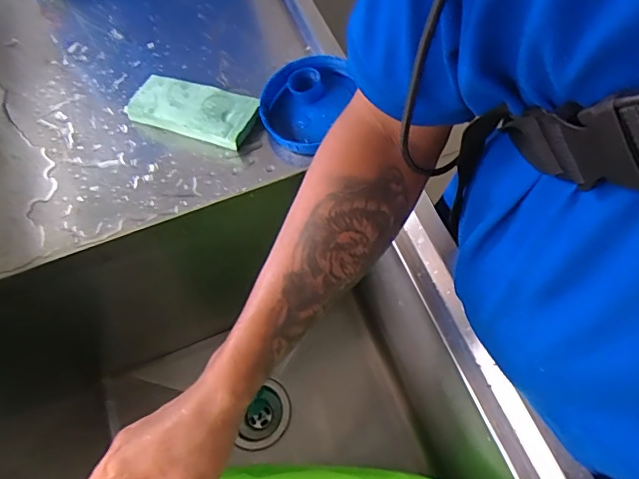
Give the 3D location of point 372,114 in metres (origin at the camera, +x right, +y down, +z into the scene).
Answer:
(0.036, -0.085, 0.331)

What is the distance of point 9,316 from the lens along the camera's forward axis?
57.9 centimetres

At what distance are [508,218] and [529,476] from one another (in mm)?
240

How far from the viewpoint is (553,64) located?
0.18 meters

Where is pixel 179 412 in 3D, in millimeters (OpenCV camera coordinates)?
(-96, 119, 338)

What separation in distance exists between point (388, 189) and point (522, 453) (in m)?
0.25

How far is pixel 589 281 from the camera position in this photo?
0.751 feet

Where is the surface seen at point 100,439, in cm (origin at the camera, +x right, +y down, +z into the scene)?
(-37.6, 34.4, 85.0)

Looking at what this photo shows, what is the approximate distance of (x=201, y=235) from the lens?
582mm

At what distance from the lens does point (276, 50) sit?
638mm

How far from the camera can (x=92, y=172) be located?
0.56 metres

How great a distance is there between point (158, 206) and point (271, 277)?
242mm

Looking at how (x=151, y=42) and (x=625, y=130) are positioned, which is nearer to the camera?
(x=625, y=130)

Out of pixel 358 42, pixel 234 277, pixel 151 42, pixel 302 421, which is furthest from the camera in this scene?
pixel 302 421

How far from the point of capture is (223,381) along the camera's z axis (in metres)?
0.33

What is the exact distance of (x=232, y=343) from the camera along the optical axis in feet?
1.11

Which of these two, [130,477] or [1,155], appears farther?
[1,155]

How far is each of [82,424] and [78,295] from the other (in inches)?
14.25

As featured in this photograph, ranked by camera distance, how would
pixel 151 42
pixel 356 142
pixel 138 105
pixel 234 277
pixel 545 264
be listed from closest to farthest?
pixel 545 264
pixel 356 142
pixel 138 105
pixel 151 42
pixel 234 277

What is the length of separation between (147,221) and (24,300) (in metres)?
0.17

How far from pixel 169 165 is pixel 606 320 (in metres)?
0.47

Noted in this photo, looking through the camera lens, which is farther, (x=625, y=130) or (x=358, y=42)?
(x=358, y=42)

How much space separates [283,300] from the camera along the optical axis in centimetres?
34.0
